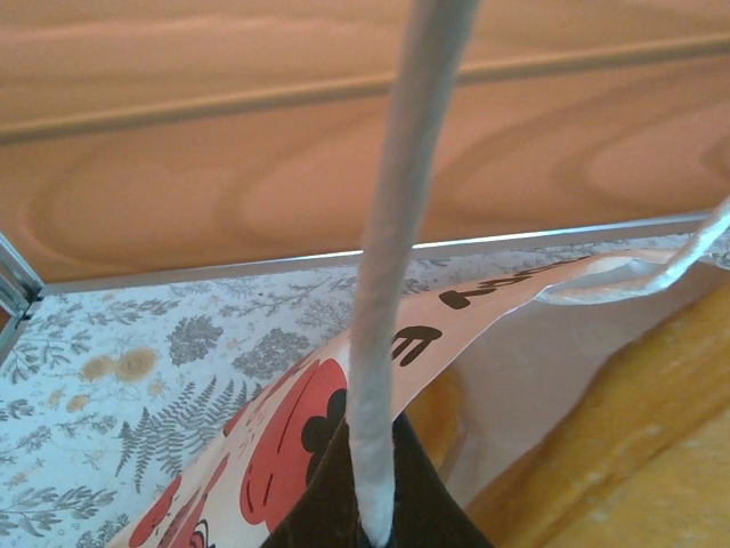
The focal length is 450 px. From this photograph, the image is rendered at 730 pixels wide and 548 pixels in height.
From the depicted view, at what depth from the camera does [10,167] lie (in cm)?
45.8

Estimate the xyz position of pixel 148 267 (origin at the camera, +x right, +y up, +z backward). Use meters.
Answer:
(-0.276, 0.007, -0.563)

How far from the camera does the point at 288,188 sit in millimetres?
495

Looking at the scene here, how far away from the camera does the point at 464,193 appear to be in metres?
0.509

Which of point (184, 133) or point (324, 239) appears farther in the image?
point (324, 239)

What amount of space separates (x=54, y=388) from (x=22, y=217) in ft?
0.688

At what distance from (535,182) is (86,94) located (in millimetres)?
467

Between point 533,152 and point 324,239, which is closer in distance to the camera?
point 533,152

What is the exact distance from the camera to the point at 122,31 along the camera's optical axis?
0.376 meters

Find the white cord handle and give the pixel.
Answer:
(394, 287)

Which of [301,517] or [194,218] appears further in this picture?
[194,218]

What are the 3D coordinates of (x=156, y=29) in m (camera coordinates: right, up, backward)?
(-0.179, 0.209, -0.377)

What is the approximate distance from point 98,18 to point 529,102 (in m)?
0.396

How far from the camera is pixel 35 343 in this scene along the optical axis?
0.473 meters

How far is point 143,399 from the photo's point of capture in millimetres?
412

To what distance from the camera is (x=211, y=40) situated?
1.268ft

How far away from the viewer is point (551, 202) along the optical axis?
0.522m

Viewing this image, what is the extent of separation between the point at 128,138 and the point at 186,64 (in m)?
0.104
